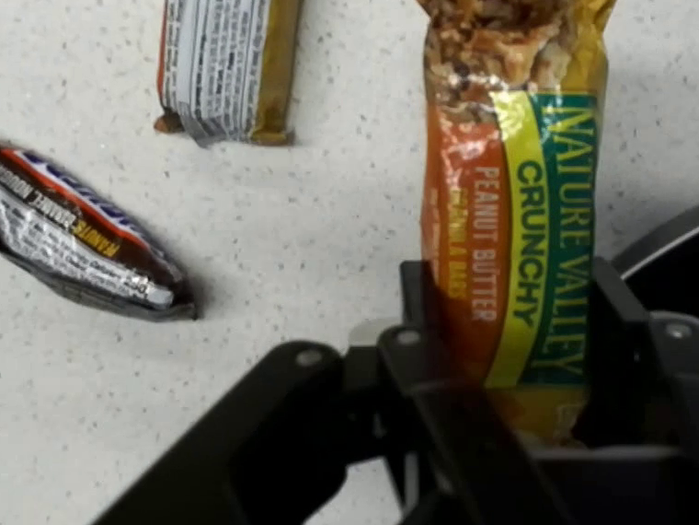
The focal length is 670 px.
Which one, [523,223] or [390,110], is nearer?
[523,223]

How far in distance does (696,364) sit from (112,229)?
21.4 centimetres

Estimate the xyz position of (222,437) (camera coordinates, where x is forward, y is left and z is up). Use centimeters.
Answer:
(10.2, 1.9, -2.6)

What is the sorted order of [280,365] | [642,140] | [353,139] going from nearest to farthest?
1. [280,365]
2. [642,140]
3. [353,139]

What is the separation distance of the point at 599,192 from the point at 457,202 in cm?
11.0

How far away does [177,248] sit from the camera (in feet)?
0.901

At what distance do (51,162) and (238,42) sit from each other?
106mm

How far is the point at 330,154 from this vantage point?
24.9cm

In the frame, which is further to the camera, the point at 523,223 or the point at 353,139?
the point at 353,139

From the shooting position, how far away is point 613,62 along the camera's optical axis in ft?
0.713

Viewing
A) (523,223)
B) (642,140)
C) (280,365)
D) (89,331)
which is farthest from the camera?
(89,331)

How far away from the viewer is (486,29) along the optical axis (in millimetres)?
137

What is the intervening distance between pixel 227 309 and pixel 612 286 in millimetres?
171

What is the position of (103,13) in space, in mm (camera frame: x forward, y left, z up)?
(251, 92, 93)

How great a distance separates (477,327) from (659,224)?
0.385 ft

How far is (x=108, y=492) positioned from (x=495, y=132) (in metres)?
0.267

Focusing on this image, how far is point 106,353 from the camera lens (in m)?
0.298

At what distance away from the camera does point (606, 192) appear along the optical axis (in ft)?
0.758

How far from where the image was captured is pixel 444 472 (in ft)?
0.281

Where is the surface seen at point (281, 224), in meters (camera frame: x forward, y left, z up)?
(0.262, 0.026, 0.015)

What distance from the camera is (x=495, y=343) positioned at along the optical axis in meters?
0.150

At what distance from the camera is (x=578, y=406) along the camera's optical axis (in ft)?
0.505

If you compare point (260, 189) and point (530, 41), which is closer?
point (530, 41)
